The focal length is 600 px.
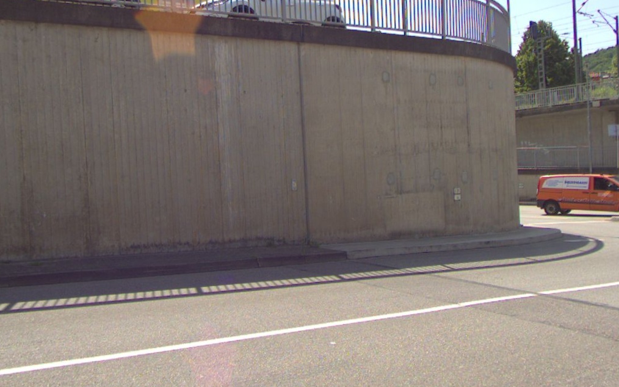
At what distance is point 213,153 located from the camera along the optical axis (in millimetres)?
10748

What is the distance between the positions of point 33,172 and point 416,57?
9.06 m

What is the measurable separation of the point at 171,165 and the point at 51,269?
9.75 feet

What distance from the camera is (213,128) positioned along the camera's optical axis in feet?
35.2

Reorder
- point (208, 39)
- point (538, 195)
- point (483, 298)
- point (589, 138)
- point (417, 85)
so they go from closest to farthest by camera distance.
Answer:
point (483, 298)
point (208, 39)
point (417, 85)
point (538, 195)
point (589, 138)

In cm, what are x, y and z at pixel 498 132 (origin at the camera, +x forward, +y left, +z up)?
(1726, -501, 161)

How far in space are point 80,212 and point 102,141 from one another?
3.77 ft

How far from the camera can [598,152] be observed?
42301mm

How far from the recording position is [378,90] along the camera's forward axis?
1350cm

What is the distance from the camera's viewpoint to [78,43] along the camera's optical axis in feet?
29.8

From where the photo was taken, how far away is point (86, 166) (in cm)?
921

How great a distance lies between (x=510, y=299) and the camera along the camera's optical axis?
7683mm

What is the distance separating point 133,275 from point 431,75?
9.16 meters

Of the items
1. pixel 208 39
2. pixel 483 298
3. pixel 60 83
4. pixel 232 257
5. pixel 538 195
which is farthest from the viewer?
pixel 538 195

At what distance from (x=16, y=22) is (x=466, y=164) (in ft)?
36.2

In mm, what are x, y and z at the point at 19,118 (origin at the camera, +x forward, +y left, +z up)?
(8519, 4376, 1085)

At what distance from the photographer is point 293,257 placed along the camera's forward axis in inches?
417

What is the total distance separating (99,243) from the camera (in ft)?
30.9

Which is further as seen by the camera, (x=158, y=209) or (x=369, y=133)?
(x=369, y=133)

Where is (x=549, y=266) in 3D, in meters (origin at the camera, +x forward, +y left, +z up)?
(10.64, -3.86, -1.14)

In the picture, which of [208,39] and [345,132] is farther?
[345,132]

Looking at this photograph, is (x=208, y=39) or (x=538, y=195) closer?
(x=208, y=39)

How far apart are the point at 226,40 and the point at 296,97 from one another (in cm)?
183
